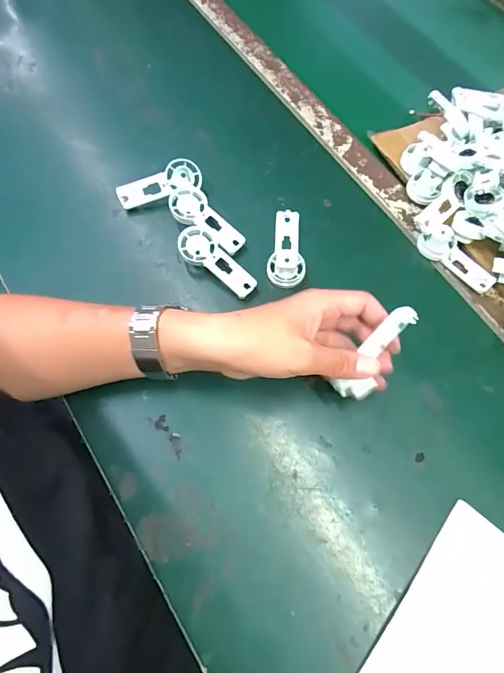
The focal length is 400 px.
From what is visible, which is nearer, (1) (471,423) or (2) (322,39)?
(1) (471,423)

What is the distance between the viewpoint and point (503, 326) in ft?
1.34

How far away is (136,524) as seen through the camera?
1.148 ft

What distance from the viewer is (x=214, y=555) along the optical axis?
347mm

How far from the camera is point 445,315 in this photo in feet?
1.35

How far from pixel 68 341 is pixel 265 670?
29.8 centimetres

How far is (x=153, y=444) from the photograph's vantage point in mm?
376

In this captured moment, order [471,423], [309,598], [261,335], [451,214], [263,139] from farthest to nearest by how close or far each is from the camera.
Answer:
[263,139] > [451,214] > [471,423] > [309,598] > [261,335]

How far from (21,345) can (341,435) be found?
0.28 m

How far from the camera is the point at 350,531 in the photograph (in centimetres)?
34.5

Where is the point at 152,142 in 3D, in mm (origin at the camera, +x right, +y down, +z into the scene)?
(-142, -279, 586)

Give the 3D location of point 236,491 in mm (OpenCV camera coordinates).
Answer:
(-12, 140, 363)

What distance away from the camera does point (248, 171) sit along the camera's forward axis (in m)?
0.48

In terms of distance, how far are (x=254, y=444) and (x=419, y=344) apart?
0.19m

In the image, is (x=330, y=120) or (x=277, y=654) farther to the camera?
(x=330, y=120)

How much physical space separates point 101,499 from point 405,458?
0.28 m

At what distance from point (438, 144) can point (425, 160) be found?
0.02 metres

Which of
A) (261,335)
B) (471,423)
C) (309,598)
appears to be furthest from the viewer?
(471,423)

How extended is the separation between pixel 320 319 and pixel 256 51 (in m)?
0.45

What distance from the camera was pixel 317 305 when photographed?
0.31 metres

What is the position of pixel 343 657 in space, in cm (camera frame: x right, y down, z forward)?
(7.4, 25.4, 31.6)

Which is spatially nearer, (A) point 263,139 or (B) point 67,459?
(B) point 67,459

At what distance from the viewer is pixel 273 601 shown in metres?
0.33
